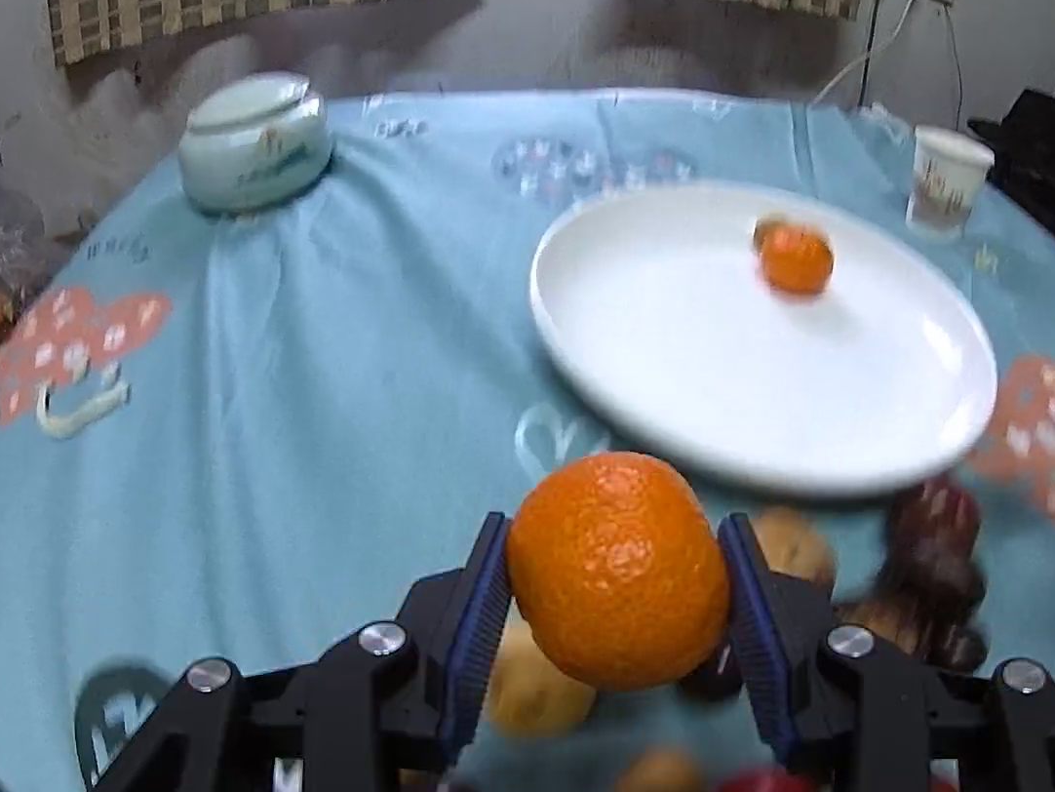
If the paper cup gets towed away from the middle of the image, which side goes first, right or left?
right
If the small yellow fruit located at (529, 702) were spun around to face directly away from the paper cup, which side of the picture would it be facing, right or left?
left
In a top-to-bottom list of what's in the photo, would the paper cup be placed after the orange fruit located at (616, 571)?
no
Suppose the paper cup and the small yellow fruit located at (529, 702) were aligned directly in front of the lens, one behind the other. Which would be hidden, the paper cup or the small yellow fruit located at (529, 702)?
the paper cup
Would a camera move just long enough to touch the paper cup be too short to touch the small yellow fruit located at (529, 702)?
no
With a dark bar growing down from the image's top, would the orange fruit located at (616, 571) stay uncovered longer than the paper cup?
yes
